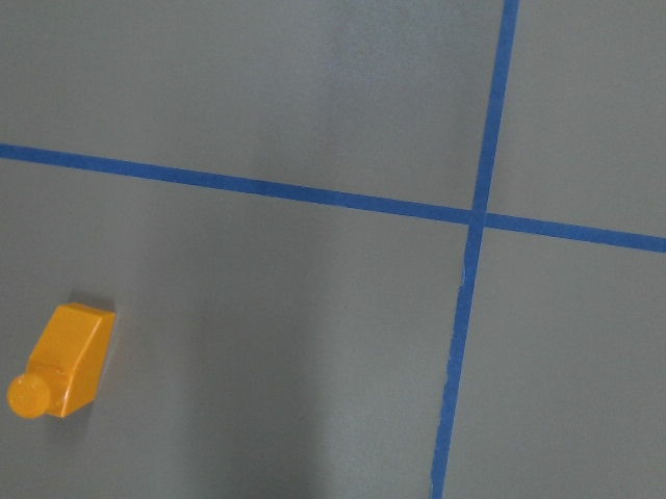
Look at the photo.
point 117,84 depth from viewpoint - 33.3 cm
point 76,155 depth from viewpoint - 33.5 cm
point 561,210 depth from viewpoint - 32.4 cm
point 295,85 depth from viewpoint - 32.9 cm
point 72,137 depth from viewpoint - 33.5 cm
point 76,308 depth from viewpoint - 32.1 cm
